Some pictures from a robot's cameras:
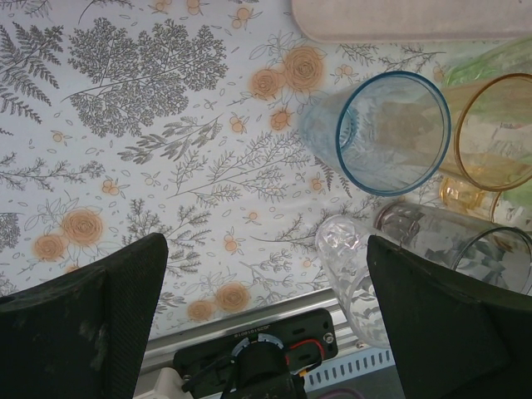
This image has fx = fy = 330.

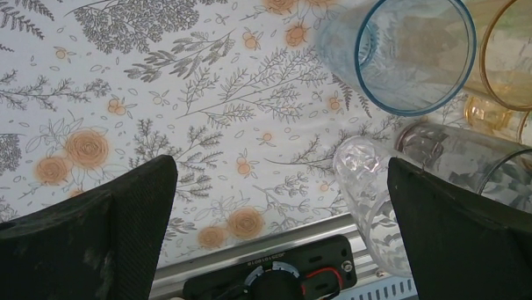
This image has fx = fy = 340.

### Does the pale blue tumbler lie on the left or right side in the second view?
right

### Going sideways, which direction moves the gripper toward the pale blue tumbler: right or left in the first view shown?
right

